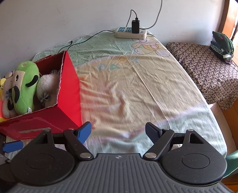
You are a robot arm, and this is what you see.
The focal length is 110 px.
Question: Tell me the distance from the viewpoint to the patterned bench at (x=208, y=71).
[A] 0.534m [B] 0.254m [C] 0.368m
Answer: [A]

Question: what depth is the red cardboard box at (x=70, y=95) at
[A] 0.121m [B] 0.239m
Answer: [B]

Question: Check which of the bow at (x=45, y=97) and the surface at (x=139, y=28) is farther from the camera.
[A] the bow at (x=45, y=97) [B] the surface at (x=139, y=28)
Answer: [B]

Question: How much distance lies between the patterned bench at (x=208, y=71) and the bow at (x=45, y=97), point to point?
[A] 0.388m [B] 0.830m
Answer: [B]

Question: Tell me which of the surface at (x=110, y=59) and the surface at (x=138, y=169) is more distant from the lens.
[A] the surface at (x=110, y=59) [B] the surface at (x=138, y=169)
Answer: [A]

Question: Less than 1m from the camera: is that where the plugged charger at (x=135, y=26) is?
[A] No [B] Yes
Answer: [B]

